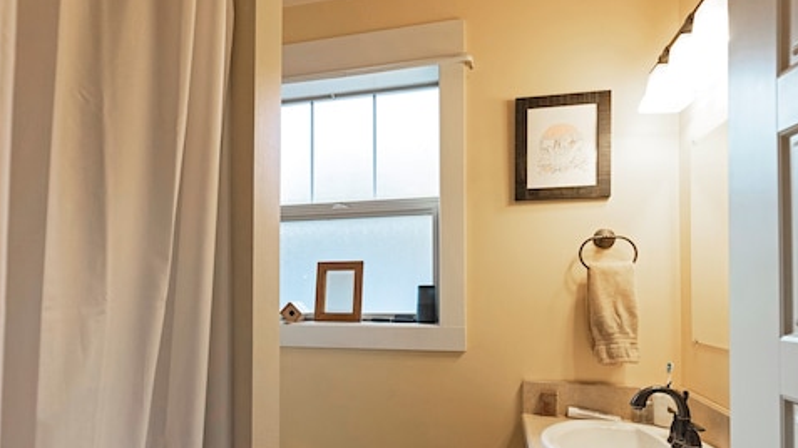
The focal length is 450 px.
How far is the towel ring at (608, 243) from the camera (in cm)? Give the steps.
Edge pixels: (577, 255), (638, 247)
Actual size ≈ 21.4 cm
Size in the image = √((638 − 577)² + (255 − 247)²) = 62 px
Depth = focal length × actual size ÷ size in the image = 450 × 21.4 ÷ 62 = 155.3 cm
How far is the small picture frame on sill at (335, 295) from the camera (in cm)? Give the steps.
Edge pixels: (338, 261), (338, 321)
Actual size ≈ 25.8 cm
Size in the image = 321 − 261 = 60 px
Depth = focal length × actual size ÷ size in the image = 450 × 25.8 ÷ 60 = 193.5 cm
